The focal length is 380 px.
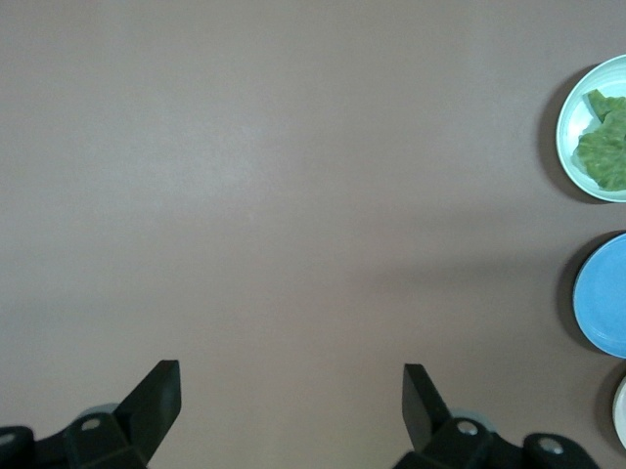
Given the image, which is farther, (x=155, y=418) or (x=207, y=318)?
(x=207, y=318)

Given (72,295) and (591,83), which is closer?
(591,83)

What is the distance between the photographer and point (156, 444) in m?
0.129

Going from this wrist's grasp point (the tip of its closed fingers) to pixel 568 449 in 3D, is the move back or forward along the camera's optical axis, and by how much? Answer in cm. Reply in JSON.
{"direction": "back", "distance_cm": 7.1}

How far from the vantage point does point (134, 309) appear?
60.0 cm

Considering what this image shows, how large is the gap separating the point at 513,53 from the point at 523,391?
51.1cm

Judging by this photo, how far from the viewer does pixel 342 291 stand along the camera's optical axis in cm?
58.4

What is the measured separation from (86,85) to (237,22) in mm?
241

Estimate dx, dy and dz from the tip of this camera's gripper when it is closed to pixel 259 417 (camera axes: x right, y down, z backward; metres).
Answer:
(-0.082, 0.231, -0.454)

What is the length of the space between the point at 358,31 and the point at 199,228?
36.7cm

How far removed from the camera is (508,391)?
1.958ft

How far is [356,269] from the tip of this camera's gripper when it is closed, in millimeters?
420

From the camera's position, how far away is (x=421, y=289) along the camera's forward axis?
579mm

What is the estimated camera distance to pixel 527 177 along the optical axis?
1.807 feet

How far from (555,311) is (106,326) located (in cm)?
70.6

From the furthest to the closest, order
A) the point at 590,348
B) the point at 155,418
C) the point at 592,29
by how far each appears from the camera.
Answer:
the point at 590,348
the point at 592,29
the point at 155,418

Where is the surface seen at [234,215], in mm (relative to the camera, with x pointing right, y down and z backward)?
(-124, -35, -573)

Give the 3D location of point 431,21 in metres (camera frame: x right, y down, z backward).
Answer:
(0.162, -0.305, -0.526)

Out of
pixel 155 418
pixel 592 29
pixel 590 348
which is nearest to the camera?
pixel 155 418

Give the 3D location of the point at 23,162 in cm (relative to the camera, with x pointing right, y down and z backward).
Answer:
(-44.5, -11.6, -57.3)

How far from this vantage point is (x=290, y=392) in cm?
61.0

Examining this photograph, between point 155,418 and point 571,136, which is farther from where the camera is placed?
point 571,136

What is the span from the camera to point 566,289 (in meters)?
0.572

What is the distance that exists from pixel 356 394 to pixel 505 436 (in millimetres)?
251

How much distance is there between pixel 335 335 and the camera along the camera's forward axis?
0.594 meters

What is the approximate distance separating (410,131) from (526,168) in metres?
0.179

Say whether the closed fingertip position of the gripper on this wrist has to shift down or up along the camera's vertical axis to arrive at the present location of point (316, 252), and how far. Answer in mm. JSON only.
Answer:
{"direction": "up", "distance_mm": 41}
